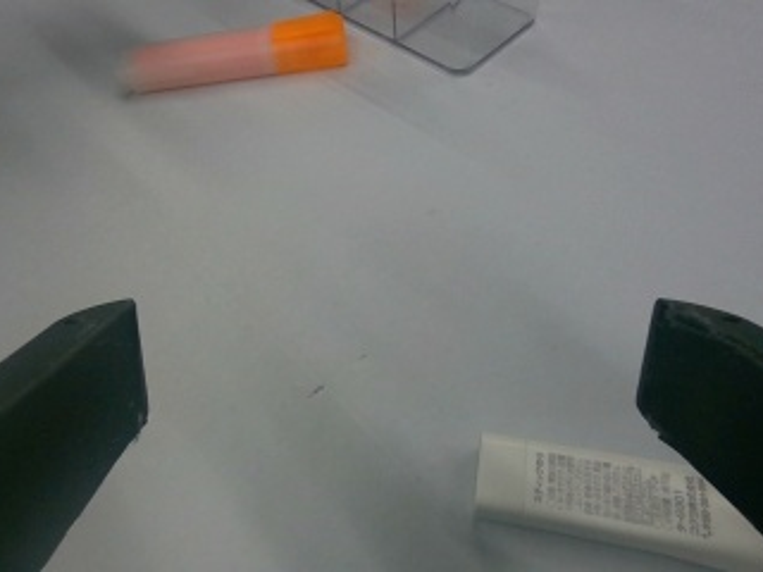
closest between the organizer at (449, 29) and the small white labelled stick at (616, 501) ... The small white labelled stick
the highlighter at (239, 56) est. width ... 0.9 inches
